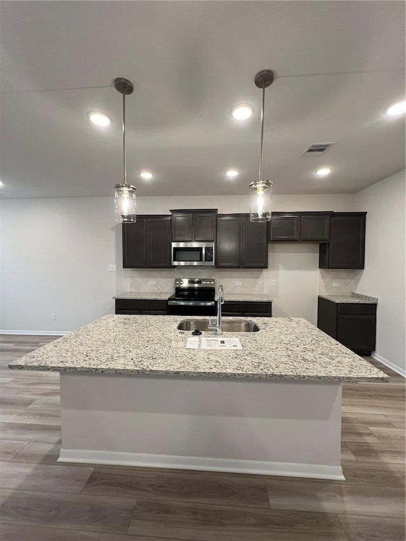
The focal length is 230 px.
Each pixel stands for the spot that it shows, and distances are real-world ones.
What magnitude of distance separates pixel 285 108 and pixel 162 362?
6.87ft

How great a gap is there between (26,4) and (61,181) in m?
2.79

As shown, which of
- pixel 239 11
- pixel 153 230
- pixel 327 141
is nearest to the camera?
pixel 239 11

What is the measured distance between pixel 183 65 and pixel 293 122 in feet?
3.50

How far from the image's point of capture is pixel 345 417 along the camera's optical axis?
7.23 feet

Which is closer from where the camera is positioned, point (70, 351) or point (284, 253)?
point (70, 351)

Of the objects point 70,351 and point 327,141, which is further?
point 327,141

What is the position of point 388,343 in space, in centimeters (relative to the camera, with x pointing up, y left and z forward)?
(-105, -267, 327)

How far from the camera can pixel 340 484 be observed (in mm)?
1521

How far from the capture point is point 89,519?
131cm

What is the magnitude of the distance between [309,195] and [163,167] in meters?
2.74

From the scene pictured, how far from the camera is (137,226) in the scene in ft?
13.2

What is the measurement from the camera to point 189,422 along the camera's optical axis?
1.60 metres

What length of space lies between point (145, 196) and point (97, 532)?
4.25m

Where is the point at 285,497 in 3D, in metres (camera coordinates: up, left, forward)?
(-1.43, -0.52, 1.43)

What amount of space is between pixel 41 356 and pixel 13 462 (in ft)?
3.33

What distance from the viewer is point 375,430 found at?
2021mm

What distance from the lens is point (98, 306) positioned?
450 cm

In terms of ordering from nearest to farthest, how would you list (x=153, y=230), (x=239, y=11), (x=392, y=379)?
1. (x=239, y=11)
2. (x=392, y=379)
3. (x=153, y=230)

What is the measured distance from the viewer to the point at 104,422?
1.65m

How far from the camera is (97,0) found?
108cm

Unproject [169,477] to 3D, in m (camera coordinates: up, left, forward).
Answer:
(-1.41, 0.23, 1.55)

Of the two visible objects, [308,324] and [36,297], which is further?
[36,297]
